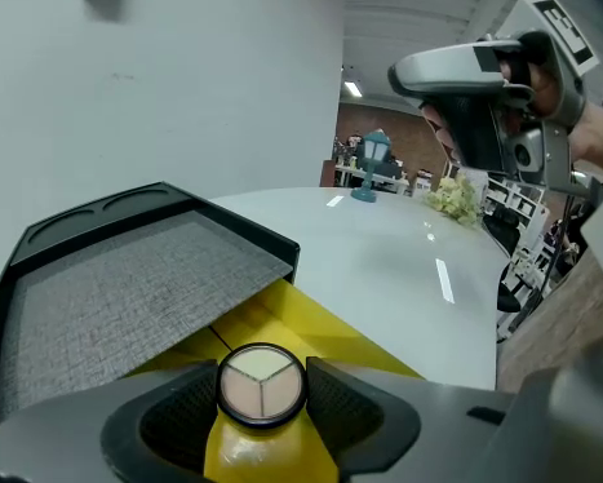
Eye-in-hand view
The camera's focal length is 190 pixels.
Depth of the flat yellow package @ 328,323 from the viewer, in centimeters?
roughly 12.5 cm

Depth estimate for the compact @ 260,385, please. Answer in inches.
roughly 3.4 in

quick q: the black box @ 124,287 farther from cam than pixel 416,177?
nope

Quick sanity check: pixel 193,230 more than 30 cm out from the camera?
nope

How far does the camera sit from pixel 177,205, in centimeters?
roughly 17.8 cm

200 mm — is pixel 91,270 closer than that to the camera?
yep

